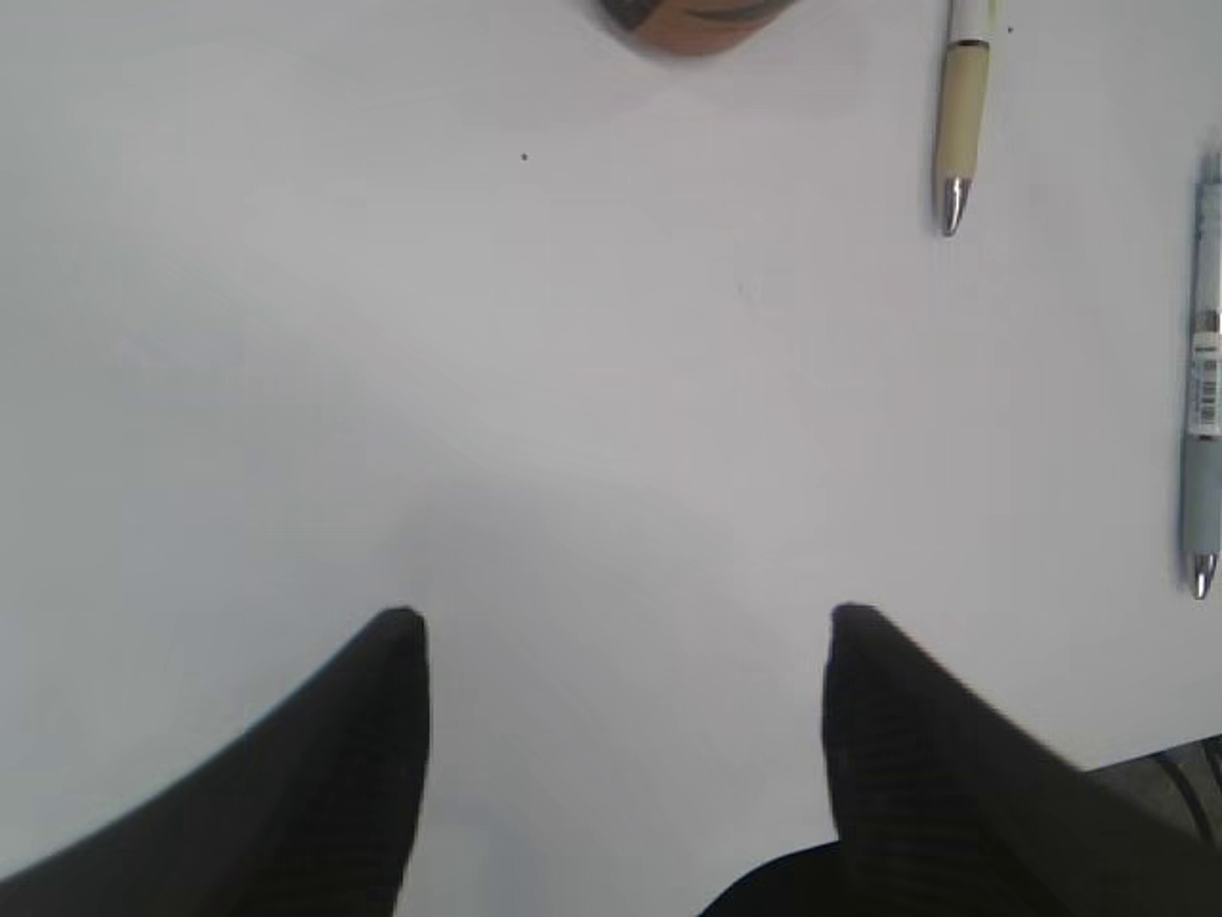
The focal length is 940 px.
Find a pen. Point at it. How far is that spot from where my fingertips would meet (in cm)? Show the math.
Where the fingertips would meet: pixel (629, 676), depth ≈ 12.0 cm
Pen: pixel (1203, 425), depth ≈ 31.0 cm
Ahead = object depth - fingertip depth = 31.0 - 12.0 = 19.0 cm
Right of the fingertips ≈ 19.2 cm
Down from the fingertips ≈ -3.3 cm
Total distance = √(ahead² + right² + down²) = √(19.0² + 19.2² + (-3.3)²) = 27.2 cm
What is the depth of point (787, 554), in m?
0.280
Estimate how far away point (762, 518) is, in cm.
27.7
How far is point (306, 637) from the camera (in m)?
0.243
